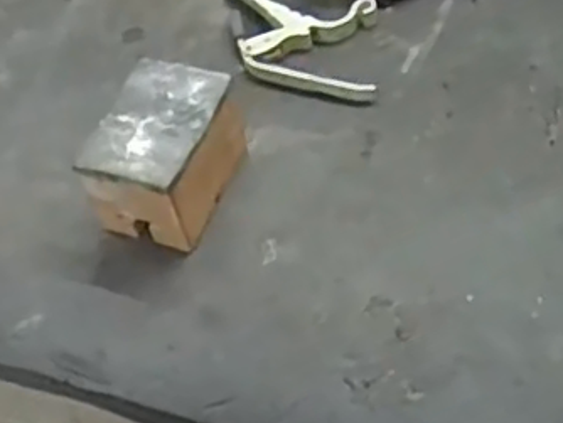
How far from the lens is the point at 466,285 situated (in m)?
0.456

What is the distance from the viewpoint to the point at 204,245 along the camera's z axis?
19.18 inches

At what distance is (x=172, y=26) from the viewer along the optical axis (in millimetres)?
582

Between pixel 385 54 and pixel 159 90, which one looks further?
pixel 385 54

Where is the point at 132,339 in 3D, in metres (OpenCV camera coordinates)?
(-0.068, 0.059, 0.462)

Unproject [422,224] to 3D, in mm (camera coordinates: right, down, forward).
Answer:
(69, 7, 478)

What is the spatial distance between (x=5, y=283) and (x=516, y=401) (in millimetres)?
250

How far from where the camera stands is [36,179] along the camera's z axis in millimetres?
527

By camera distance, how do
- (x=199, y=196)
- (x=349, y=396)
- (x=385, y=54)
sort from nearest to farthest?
(x=349, y=396) < (x=199, y=196) < (x=385, y=54)

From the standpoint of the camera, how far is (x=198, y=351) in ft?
1.496

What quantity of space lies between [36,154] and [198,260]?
0.120 metres

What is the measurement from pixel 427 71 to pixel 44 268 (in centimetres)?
22.7

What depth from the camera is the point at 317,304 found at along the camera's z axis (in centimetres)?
46.2

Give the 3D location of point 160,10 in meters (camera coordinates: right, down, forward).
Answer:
(-0.073, -0.122, 0.592)

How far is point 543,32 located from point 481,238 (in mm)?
150

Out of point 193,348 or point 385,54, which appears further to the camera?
point 385,54

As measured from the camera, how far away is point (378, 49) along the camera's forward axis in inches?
21.60

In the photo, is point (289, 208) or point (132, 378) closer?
point (132, 378)

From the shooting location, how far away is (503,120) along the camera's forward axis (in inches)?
20.17

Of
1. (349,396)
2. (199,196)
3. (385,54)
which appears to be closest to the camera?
(349,396)

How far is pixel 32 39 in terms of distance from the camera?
0.592 meters

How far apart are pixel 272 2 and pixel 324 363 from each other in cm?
22.9

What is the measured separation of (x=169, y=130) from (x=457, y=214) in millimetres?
145
